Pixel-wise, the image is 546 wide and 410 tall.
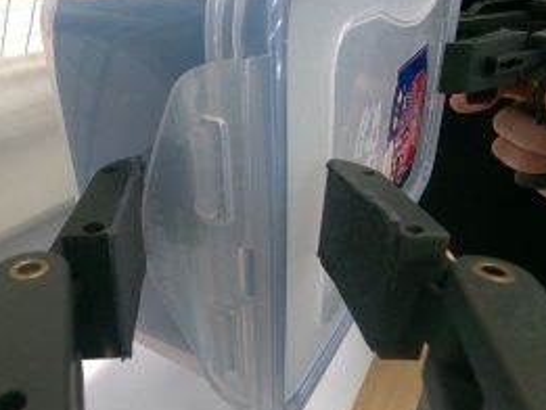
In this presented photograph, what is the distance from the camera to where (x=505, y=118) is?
0.300 m

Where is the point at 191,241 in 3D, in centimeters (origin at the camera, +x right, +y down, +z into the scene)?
(-2.3, 1.0, 12.5)

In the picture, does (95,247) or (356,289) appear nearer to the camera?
(95,247)

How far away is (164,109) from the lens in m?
0.117

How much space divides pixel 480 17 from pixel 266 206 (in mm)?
230

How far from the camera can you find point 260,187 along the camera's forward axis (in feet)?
0.352

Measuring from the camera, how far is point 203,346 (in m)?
0.144

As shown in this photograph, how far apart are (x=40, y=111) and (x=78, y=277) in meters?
0.317

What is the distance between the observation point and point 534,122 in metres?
0.287

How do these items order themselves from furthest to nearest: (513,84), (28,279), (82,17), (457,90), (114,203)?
(513,84), (457,90), (82,17), (114,203), (28,279)

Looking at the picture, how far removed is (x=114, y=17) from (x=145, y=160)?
0.128ft

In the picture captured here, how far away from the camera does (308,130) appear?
0.125m

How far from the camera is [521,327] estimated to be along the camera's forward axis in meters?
0.067

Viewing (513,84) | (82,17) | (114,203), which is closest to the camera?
(114,203)

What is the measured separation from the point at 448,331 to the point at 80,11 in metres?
0.118

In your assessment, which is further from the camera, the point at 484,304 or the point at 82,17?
the point at 82,17

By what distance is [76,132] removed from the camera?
5.70 inches

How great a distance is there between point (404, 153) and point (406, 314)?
160 mm

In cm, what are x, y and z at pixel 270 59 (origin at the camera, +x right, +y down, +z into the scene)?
(-0.1, -3.1, 9.7)

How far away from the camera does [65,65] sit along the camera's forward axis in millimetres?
131

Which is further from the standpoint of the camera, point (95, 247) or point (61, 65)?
point (61, 65)

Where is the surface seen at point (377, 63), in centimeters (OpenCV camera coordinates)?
(3.8, -5.3, 17.9)

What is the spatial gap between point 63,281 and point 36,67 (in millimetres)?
376
